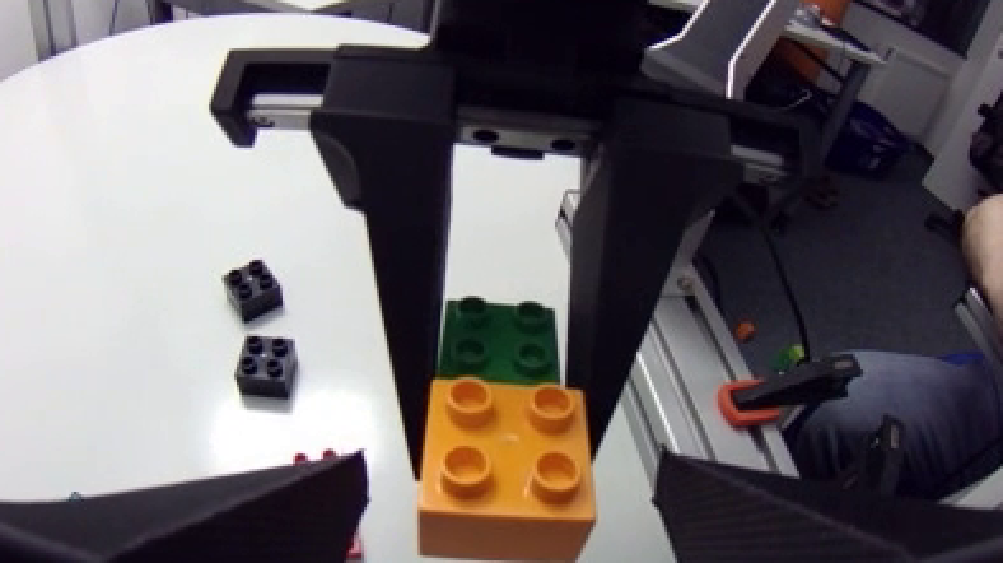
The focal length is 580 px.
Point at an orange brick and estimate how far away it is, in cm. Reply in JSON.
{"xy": [502, 467], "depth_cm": 11.1}
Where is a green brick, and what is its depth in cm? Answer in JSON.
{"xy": [495, 340], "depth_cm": 13.7}
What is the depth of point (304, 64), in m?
0.13
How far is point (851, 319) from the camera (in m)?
1.56
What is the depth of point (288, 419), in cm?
31.7
